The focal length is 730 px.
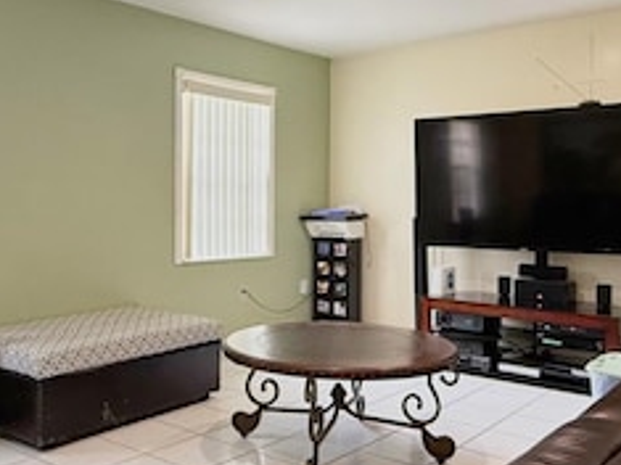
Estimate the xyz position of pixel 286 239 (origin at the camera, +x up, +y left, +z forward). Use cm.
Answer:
(-6, 20, 583)

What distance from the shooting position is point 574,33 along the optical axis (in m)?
4.88

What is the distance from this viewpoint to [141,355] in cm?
370

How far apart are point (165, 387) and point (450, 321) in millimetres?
2143

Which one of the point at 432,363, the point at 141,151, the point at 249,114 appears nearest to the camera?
the point at 432,363

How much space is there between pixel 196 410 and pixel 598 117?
9.54ft

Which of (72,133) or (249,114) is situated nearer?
(72,133)

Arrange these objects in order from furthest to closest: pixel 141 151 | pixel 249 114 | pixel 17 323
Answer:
pixel 249 114
pixel 141 151
pixel 17 323

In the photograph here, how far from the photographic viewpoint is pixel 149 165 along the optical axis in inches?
183

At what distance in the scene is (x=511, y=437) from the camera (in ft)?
11.7

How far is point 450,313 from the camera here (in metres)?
5.05

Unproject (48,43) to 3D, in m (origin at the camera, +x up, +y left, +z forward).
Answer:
(1.04, 1.45, 4.08)

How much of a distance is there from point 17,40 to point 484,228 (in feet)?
10.1

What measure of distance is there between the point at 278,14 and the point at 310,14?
20 centimetres

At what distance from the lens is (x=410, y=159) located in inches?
224

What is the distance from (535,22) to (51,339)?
144 inches

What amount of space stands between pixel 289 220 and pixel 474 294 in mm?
1554

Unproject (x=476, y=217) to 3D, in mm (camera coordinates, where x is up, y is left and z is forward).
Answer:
(86, -1106, 4960)

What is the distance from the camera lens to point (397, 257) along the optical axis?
5769 millimetres

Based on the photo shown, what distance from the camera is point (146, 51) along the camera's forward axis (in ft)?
15.2

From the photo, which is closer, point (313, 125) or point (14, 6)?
point (14, 6)

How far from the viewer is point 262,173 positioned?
558cm

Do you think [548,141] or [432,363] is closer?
[432,363]
